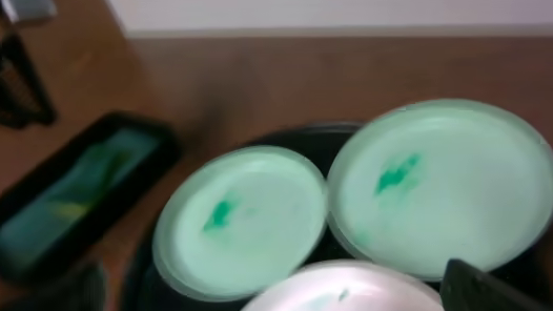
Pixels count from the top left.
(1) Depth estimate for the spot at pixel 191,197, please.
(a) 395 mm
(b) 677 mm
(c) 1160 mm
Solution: (a) 395 mm
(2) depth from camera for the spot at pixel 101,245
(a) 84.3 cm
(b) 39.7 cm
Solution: (b) 39.7 cm
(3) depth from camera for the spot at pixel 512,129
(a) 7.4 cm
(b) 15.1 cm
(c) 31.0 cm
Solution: (c) 31.0 cm
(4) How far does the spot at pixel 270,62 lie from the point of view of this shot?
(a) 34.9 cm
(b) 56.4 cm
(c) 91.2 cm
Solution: (b) 56.4 cm
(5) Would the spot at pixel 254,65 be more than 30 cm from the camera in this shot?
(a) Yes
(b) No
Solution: (a) Yes
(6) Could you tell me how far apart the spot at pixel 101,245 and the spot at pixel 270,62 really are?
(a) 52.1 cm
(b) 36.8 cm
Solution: (b) 36.8 cm
